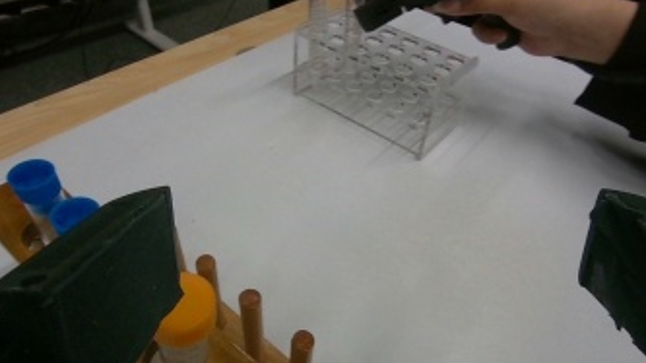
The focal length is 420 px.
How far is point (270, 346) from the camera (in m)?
0.235
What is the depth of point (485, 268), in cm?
30.3
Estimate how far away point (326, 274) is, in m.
0.289
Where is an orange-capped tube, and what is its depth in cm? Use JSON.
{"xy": [187, 327], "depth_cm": 12.6}
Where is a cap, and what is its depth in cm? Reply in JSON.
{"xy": [32, 177], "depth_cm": 16.7}
